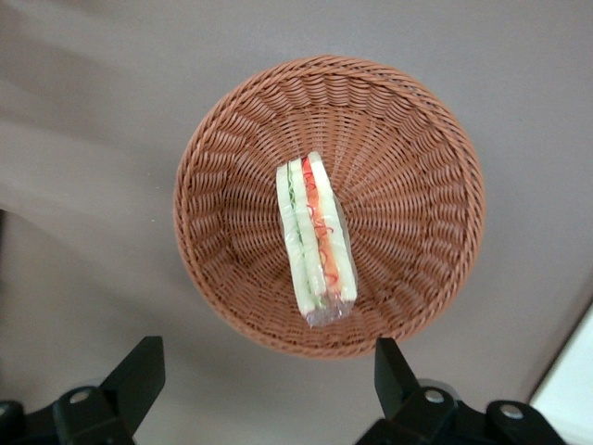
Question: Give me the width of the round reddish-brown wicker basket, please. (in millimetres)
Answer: 287

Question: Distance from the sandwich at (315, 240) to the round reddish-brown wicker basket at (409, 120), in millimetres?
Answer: 143

